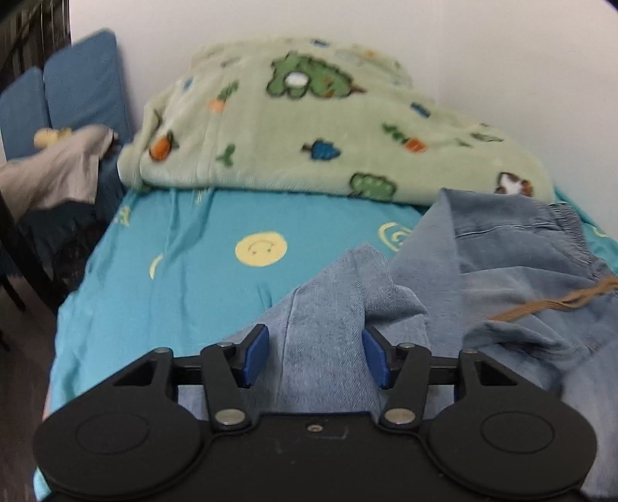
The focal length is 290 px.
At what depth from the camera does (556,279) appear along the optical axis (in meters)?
0.236

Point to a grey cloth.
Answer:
(61, 169)

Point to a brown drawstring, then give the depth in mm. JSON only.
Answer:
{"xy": [556, 304], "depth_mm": 215}

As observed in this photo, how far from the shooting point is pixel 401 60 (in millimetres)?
856

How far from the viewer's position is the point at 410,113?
489mm

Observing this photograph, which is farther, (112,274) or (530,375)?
(112,274)

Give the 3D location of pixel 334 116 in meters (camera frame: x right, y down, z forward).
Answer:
(0.033, -0.252, 0.444)

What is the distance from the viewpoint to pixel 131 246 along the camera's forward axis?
0.362 meters

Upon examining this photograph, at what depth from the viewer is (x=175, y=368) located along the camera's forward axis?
0.086 metres

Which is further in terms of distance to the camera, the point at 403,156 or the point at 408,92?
the point at 408,92

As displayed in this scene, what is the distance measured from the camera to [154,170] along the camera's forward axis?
1.403ft

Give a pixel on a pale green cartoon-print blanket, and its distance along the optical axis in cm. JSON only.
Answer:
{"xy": [309, 128], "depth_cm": 43.6}

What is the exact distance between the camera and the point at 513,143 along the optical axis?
19.16 inches

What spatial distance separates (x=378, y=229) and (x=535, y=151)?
2.065 ft

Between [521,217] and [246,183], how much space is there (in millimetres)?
416

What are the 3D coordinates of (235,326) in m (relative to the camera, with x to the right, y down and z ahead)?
(-0.076, 0.059, 0.261)

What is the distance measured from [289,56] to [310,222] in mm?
392

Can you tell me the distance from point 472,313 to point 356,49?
0.879 metres

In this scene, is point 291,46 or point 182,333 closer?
point 182,333

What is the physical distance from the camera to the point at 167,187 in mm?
450
